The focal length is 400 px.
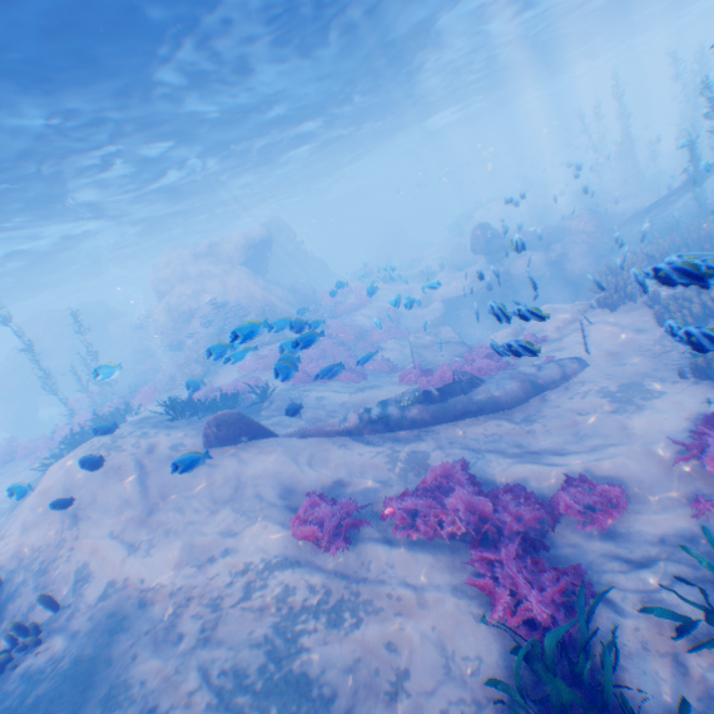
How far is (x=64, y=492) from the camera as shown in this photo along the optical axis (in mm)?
9792

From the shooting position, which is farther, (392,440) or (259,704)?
(392,440)

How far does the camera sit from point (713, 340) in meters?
5.32

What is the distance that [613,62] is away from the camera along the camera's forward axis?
165 ft

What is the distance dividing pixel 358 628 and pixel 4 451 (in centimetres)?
2469

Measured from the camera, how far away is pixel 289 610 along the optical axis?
6.39 metres

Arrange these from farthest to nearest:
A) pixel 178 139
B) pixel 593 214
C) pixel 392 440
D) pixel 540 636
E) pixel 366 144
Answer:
pixel 366 144
pixel 593 214
pixel 178 139
pixel 392 440
pixel 540 636

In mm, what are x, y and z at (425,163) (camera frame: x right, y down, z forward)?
(12953, -36923, 76320)

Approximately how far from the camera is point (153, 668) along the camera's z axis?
237 inches

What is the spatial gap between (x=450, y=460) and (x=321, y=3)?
48.4 ft

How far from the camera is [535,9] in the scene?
21511mm

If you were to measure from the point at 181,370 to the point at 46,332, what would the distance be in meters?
24.6

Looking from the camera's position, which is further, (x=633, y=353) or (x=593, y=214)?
(x=593, y=214)

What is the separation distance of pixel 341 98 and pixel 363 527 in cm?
2318

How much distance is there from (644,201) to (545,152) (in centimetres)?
4021

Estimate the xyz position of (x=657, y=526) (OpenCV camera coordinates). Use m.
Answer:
(4.53, 2.57, 6.19)

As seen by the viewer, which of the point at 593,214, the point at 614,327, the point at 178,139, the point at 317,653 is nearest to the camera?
the point at 317,653

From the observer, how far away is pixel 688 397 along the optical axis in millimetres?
8564

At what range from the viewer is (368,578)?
263 inches

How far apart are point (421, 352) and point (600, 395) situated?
270 inches

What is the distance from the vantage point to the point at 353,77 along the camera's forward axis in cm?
2014

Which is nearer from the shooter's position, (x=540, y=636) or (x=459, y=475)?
(x=540, y=636)

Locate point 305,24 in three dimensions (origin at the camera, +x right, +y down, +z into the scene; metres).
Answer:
(-1.82, -11.53, 13.73)
